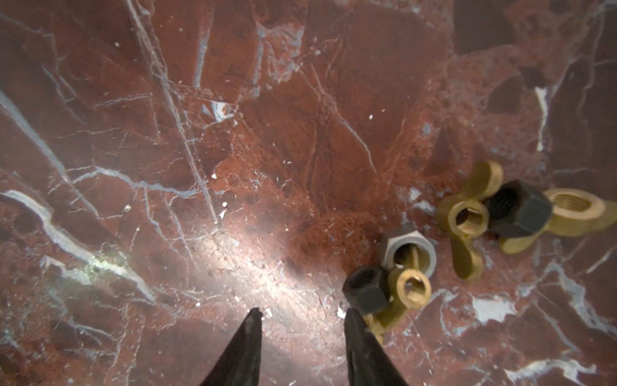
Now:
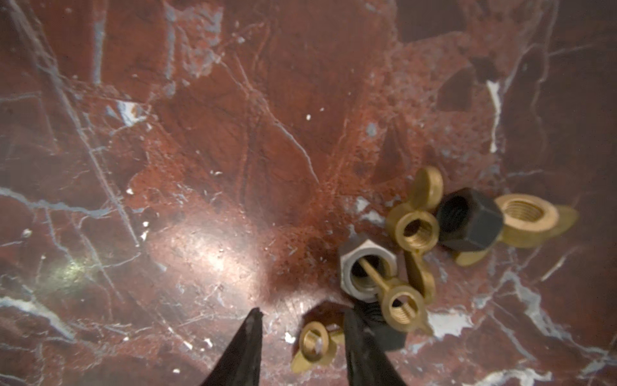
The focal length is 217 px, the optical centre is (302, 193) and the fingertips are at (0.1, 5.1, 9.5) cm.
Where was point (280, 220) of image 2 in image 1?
[340, 205]
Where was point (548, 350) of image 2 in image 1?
[592, 342]
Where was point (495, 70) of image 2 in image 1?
[542, 78]
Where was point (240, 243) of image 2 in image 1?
[303, 225]
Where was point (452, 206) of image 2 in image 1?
[501, 197]
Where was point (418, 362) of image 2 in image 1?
[462, 345]
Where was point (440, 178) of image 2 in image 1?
[501, 169]
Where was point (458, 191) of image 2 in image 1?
[507, 184]
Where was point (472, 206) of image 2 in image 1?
[522, 194]
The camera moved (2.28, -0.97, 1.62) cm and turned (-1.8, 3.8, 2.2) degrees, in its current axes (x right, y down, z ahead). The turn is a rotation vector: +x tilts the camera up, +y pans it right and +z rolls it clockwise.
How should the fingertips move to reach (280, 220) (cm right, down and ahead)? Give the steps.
In image 1: (340, 205)
Lens distortion: small
Corrected for the turn = (340, 205) rotated by (1.8, -3.8, -2.2) degrees = (326, 197)
Parallax in x = 326 - 280 = 46 px
Pixels from centre = 326 - 302 = 24 px
Depth = (focal length * move right - pixels from centre * move ahead) / parallax = (217 * 2.28 - 24 * 1.62) / 46 = (494.76 - 38.88) / 46 = 455.88 / 46 = 9.9 cm
Right of the camera = (x - centre x) * depth / focal length = (280 - 302) * 9.9 / 217 = -1.0 cm
Down from the camera = (y - centre y) * depth / focal length = (220 - 193) * 9.9 / 217 = 1.2 cm
Offset = (right, down, depth) - fingertips = (-1.0, 1.2, 9.9) - (0.1, 5.1, 9.5) = (-1.1, -3.9, 0.4) cm
If I closed now, would that point be between the fingertips? no
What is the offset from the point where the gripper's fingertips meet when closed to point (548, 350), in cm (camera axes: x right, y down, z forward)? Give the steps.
In image 1: (592, 342)
Lens distortion: small
Corrected for the turn = (592, 342) rotated by (1.8, -3.8, -2.2) degrees = (555, 311)
Parallax in y = 311 - 350 = -39 px
Pixels from centre = 311 - 193 = 118 px
Depth = (focal length * move down - pixels from centre * move ahead) / parallax = (217 * (-0.97) - 118 * 1.62) / (-39) = (-210.49 - 191.16) / (-39) = -401.65 / (-39) = 10.3 cm
Right of the camera ~ 11.7 cm
Down from the camera ~ 7.0 cm
Offset = (right, down, depth) - fingertips = (11.7, 7.0, 10.3) - (0.1, 5.1, 9.5) = (11.6, 1.9, 0.8) cm
If I closed now, would that point be between the fingertips? no
